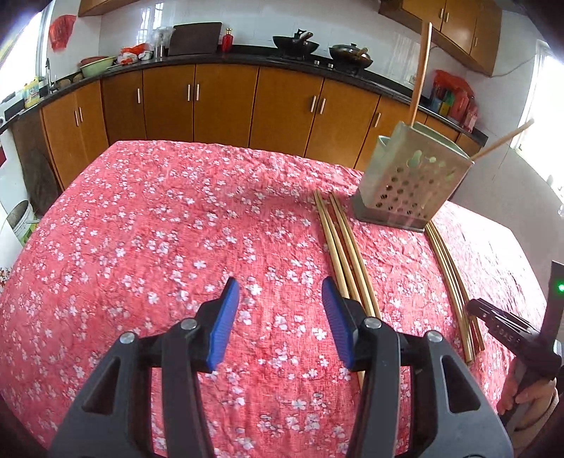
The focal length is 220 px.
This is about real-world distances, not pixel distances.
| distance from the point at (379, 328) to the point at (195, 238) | 8 inches. |
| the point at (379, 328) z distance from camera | 3 inches. |
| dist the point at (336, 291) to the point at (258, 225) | 6 inches. |
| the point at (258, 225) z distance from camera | 10 inches. |
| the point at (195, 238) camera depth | 8 inches. |
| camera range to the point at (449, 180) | 9 inches. |
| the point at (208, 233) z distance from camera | 9 inches. |
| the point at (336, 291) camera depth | 4 inches. |
